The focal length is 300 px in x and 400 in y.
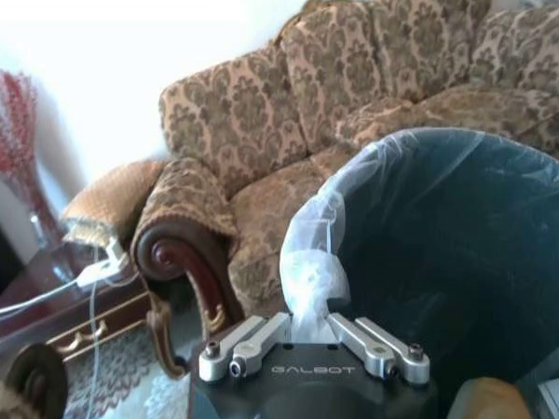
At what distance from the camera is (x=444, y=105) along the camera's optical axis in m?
1.654

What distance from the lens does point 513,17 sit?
162.6 cm

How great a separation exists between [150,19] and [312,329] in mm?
2011

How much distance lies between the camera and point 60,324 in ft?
4.323

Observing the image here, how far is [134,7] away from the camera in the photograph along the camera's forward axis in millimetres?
1760

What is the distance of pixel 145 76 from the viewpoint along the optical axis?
1.873 meters

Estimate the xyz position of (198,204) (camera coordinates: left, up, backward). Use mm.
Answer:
(346, 18, -1314)

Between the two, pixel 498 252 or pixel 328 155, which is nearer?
pixel 498 252

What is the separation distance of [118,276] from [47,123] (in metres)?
1.067

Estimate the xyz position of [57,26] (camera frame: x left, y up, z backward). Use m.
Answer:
(1.243, 0.769, -1.717)

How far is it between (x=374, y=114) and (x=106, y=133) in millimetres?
1623

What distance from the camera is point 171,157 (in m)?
1.747

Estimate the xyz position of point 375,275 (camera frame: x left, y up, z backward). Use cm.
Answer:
(-8.8, -4.5, -27.2)

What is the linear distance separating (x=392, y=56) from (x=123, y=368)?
205.9 cm

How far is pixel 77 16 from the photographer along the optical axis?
1721 millimetres

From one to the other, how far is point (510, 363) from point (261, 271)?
1.032 metres

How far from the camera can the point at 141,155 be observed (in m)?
1.998

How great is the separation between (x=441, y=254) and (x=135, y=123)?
2024 millimetres

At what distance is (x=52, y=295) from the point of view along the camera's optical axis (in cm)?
139.1

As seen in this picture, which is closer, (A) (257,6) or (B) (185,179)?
(B) (185,179)

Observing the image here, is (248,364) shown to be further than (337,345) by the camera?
No

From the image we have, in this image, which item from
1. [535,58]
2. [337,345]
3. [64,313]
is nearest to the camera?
[337,345]

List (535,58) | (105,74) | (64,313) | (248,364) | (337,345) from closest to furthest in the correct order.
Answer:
(248,364) < (337,345) < (64,313) < (535,58) < (105,74)
